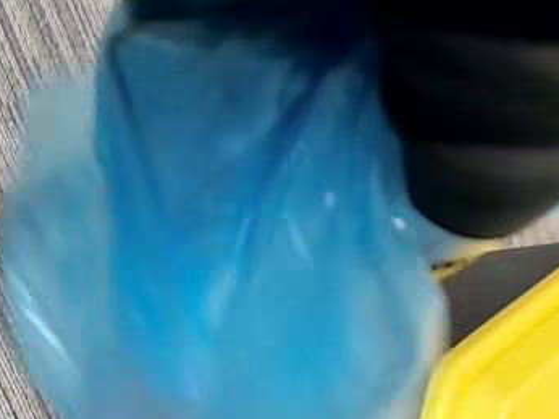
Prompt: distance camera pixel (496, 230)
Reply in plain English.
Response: Close to 7.4 centimeters.

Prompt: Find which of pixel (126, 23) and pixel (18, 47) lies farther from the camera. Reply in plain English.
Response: Pixel (18, 47) is more distant.

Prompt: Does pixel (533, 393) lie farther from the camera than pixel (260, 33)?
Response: Yes

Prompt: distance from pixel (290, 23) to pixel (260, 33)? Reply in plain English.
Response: My estimate is 0.5 centimeters.

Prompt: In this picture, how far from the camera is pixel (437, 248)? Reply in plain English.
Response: Approximately 8.6 centimeters.

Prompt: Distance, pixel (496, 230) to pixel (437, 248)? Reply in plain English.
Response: Close to 1.3 centimeters.

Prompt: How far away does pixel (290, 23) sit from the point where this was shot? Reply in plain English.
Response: About 8.0 centimeters from the camera.

